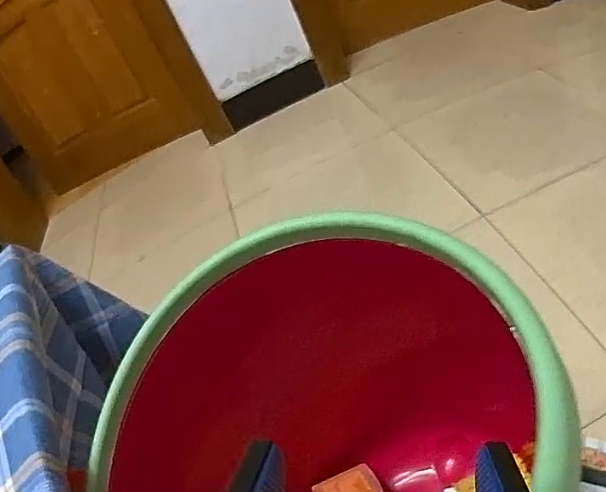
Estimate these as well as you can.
**Which of pixel column 431, row 333 and pixel column 58, row 43 is the camera farther from? Reply in plain English.**
The farther one is pixel column 58, row 43.

**Which of pixel column 15, row 140 and pixel column 25, row 2 is the camera farther from? Reply in plain English.**
The farther one is pixel column 15, row 140.

**Which of pixel column 7, row 407 and pixel column 548, row 219 is the camera farther from? Reply in plain English.**
The farther one is pixel column 548, row 219.

**Checking: how far is pixel column 154, row 394 from my camera right now? Reply in plain English.**
Roughly 0.291 metres.

**How much distance lies between pixel column 25, row 2 and pixel column 58, row 43, point to point? Reply in plain English.**
It's about 0.229 metres.

**What distance separates pixel column 431, row 333 from pixel column 548, row 219? Reply in plain English.**
I'd say 0.774 metres.

**How far is pixel column 7, row 407 from pixel column 154, row 394? Reply in plain English.**
About 0.091 metres.

